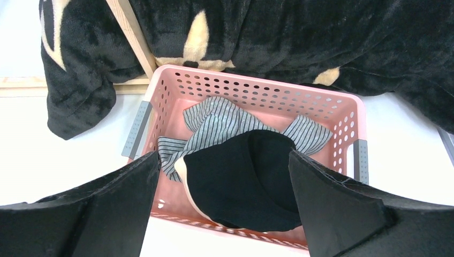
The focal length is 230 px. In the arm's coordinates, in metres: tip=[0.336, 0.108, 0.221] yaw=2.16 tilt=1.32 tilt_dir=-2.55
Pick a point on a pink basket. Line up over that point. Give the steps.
Pink basket: pixel (276, 101)
Going straight down, the gripper lands at: (226, 190)
Gap right in the picture ≈ 0.077 m
Gap up in the picture ≈ 0.141 m
Picture right, in the arm's axes = (cos(yaw), sin(yaw)) = (cos(2.16), sin(2.16)) = (-0.556, 0.831)
Picture up, in the arm's axes = (-sin(yaw), cos(yaw)) = (-0.831, -0.556)
Move = gap right × picture right + gap up × picture up = 0.077 × (-0.556, 0.831) + 0.141 × (-0.831, -0.556) = (-0.160, -0.014) m
Goal = tip + move = (0.336, 0.108) + (-0.160, -0.014) = (0.176, 0.094) m
Length of the move = √((-0.160)² + (-0.014)²) = 0.161 m
Lined up already (within 0.02 m)? 0.161 ≥ 0.02, so no
